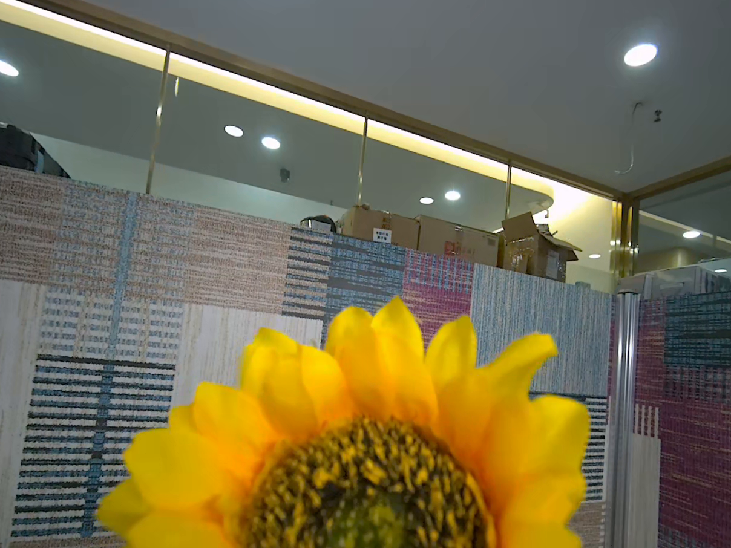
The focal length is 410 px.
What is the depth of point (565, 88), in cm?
197.6
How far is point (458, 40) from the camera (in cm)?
177.4
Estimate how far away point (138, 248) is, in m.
0.56
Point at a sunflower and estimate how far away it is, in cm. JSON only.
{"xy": [340, 512], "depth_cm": 7.6}
